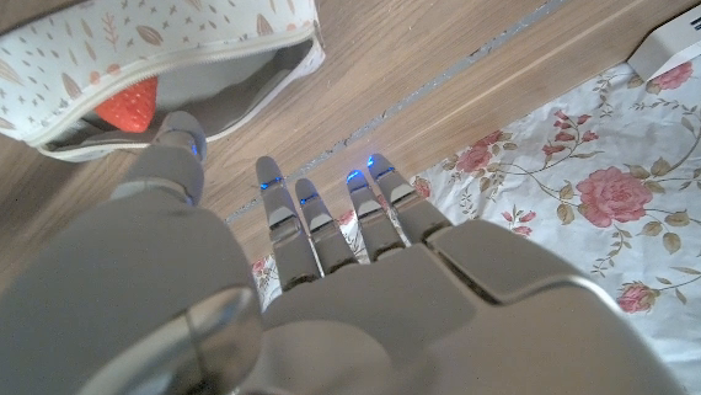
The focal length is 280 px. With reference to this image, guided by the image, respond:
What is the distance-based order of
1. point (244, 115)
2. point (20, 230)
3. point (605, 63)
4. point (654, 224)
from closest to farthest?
point (244, 115) → point (20, 230) → point (654, 224) → point (605, 63)

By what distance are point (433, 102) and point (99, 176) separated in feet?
1.23

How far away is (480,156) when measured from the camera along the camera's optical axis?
1.733 ft

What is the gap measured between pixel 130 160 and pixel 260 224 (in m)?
0.27

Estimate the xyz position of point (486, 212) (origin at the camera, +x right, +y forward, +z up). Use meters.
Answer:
(0.237, 0.496, -0.024)

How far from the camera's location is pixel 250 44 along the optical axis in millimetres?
157

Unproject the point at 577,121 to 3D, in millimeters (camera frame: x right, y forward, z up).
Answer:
(375, 477, 116)

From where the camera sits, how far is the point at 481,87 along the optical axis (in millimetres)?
374

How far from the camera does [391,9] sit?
8.63 inches

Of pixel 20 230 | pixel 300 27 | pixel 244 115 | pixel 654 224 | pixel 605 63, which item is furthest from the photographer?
pixel 605 63

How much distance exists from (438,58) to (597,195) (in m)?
0.33

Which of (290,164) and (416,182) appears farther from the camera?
(416,182)

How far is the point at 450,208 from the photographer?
0.53 m

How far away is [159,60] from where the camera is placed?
144 millimetres

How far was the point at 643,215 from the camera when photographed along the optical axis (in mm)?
397

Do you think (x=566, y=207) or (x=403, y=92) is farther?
(x=566, y=207)

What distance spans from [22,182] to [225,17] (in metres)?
0.24

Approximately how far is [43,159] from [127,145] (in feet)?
0.31

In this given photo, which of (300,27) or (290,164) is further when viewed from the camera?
(290,164)

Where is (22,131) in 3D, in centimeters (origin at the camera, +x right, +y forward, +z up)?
(-19.2, 15.3, 3.6)

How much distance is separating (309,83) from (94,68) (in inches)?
5.98

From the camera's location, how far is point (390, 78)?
0.948 feet

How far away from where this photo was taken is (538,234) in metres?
0.45
